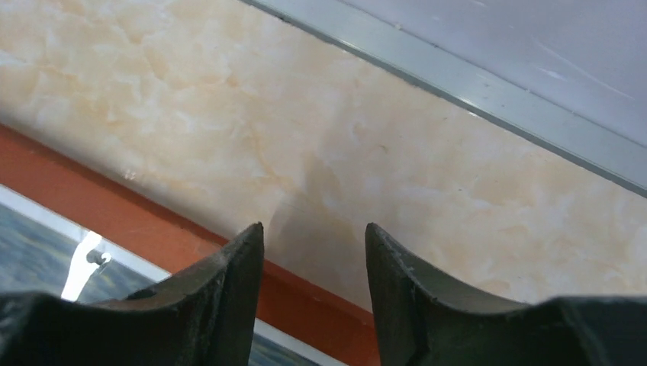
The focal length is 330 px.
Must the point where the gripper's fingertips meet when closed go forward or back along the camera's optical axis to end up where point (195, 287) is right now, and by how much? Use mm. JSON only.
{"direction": "back", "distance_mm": 71}

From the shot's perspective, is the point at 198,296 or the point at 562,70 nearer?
the point at 198,296

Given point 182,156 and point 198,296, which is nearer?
point 198,296

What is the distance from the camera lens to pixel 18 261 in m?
0.16

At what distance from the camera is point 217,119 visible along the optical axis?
0.17 metres

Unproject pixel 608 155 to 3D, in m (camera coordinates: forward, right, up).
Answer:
(0.160, 0.140, 0.014)

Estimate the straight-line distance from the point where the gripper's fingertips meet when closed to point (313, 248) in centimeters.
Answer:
1.6

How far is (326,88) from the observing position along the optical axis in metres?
0.17

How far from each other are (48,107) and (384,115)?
17.2cm

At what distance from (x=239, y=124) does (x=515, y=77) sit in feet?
0.45

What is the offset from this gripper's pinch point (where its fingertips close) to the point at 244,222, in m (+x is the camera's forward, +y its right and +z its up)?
(0.013, -0.035, 0.002)

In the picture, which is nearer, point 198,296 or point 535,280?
point 198,296

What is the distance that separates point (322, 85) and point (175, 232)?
0.10m

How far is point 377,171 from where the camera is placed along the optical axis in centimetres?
16.2

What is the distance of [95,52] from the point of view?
168mm

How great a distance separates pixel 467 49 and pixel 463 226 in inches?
3.35

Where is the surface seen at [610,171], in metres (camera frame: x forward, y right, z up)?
(0.160, 0.141, 0.007)

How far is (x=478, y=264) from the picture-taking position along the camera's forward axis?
0.521ft

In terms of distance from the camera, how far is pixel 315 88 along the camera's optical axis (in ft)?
0.54

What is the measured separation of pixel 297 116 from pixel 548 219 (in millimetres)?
133

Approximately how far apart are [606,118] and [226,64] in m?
0.19

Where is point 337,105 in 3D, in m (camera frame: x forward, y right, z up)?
(0.164, 0.007, 0.040)

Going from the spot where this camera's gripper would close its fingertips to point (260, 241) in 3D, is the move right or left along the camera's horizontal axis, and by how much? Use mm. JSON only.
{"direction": "left", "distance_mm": 21}

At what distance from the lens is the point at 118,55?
0.551 ft

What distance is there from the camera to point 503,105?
161mm
